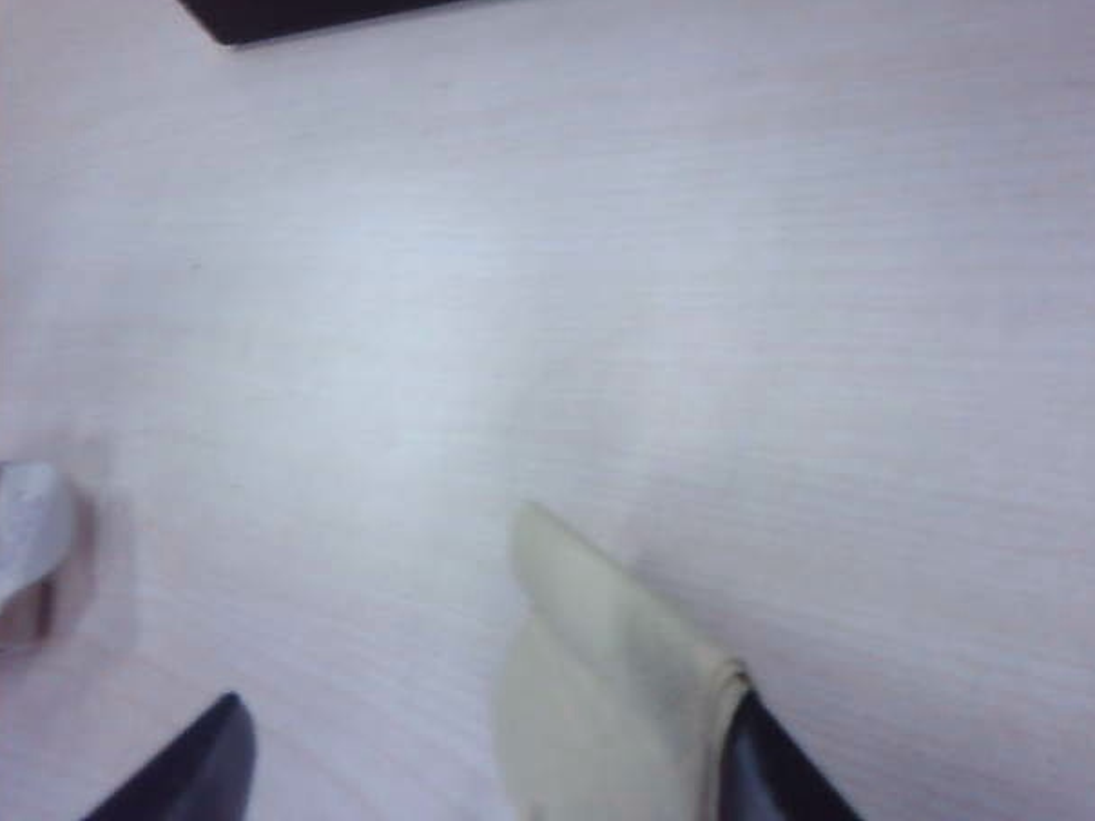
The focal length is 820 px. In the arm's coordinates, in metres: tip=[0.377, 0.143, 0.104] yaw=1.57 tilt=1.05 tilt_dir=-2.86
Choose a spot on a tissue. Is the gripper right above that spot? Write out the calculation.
Tissue: at (599, 678)
Where the gripper would land: (670, 729)
Gap right in the picture ≈ -0.016 m
Gap up in the picture ≈ 0.009 m
Picture right, in the arm's axes = (cos(yaw), sin(yaw)) = (cos(1.57), sin(1.57)) = (0.001, 1.000)
Picture up, in the arm's axes = (-sin(yaw), cos(yaw)) = (-1.000, 0.001)
Move = gap right × picture right + gap up × picture up = -0.016 × (0.001, 1.000) + 0.009 × (-1.000, 0.001) = (-0.009, -0.016) m
Goal = tip + move = (0.377, 0.143) + (-0.009, -0.016) = (0.368, 0.127) m
Distance to move = √((-0.009)² + (-0.016)²) = 0.018 m
Lined up (within 0.02 m)? 0.018 < 0.02, so yes
